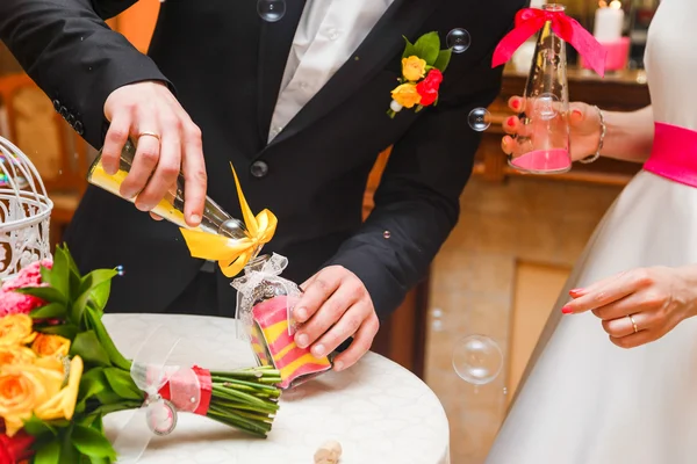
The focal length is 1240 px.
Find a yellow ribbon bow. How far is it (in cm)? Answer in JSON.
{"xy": [230, 246], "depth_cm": 121.8}
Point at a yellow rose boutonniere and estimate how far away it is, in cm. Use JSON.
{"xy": [419, 74], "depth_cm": 139.4}
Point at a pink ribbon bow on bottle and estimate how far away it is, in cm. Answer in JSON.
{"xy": [560, 28], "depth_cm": 136.9}
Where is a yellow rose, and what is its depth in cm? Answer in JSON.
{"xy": [64, 396], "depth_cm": 106.3}
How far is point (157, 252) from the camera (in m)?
1.453
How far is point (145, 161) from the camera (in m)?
1.145
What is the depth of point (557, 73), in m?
1.415
